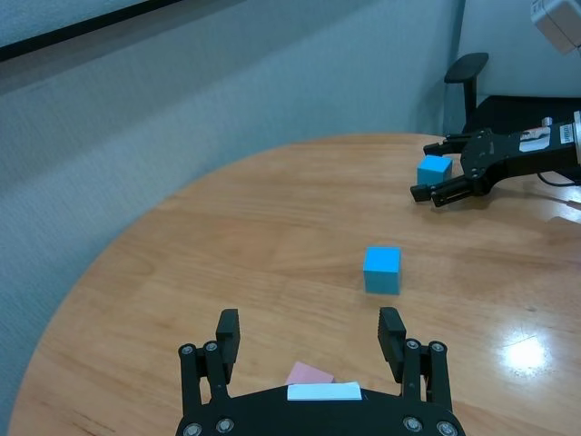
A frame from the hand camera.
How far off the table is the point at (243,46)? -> 14.6 centimetres
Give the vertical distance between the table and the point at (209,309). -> 0.0 centimetres
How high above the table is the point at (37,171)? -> 12.4 centimetres
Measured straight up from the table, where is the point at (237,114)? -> 5.2 centimetres
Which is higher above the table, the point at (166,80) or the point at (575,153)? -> the point at (166,80)
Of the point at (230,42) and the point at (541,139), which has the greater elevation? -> the point at (230,42)
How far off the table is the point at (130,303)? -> 0.0 centimetres
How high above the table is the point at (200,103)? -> 9.9 centimetres
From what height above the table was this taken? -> 26.5 centimetres
